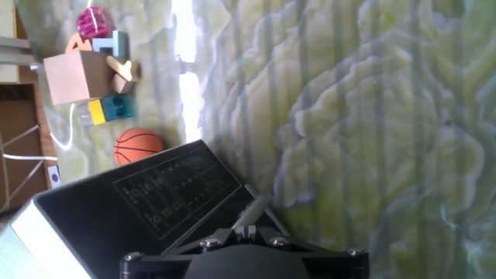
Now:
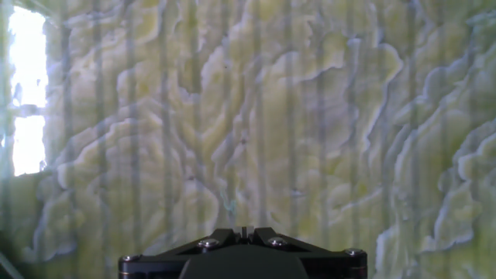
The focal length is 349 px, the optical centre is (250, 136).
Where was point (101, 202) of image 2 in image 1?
[340, 150]
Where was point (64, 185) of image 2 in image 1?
[302, 133]
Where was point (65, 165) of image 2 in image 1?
[302, 112]
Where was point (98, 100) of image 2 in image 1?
[336, 39]
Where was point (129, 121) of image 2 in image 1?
[371, 59]
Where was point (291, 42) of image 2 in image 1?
out of view
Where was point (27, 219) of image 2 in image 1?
[267, 167]
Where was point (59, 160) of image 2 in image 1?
[296, 106]
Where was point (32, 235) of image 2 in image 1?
[273, 182]
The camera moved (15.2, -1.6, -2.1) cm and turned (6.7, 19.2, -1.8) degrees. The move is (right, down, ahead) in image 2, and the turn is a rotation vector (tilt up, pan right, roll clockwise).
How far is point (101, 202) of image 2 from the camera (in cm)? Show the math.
Match in image 1: (340, 150)
Lens distortion: small
Corrected for the turn = (340, 150) rotated by (-6.7, -19.2, 1.8) degrees = (220, 192)
Parallax in x = 220 - 101 = 119 px
Pixels from centre = 220 - 250 = -30 px
Depth = (focal length * move right - pixels from centre * move ahead) / parallax = (349 * 15.2 - (-30) * (-2.1)) / 119 = (5304.8 - 63) / 119 = 5241.8 / 119 = 44.0 cm
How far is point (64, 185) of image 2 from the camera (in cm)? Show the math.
Match in image 1: (302, 133)
Lens distortion: small
Corrected for the turn = (302, 133) rotated by (-6.7, -19.2, 1.8) degrees = (183, 174)
Parallax in x = 183 - 64 = 119 px
Pixels from centre = 183 - 250 = -67 px
Depth = (focal length * move right - pixels from centre * move ahead) / parallax = (349 * 15.2 - (-67) * (-2.1)) / 119 = (5304.8 - 140.7) / 119 = 5164.1 / 119 = 43.4 cm
